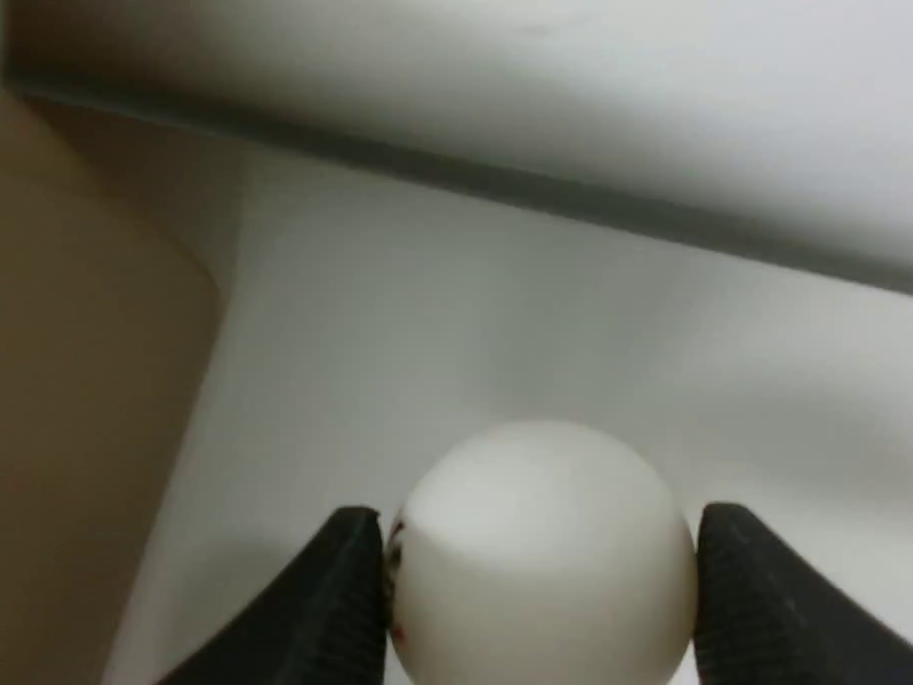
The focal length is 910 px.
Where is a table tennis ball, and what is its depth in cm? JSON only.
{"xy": [540, 550], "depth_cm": 10.7}
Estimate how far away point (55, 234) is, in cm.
11.6
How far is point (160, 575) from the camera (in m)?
0.169
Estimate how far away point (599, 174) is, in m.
0.159
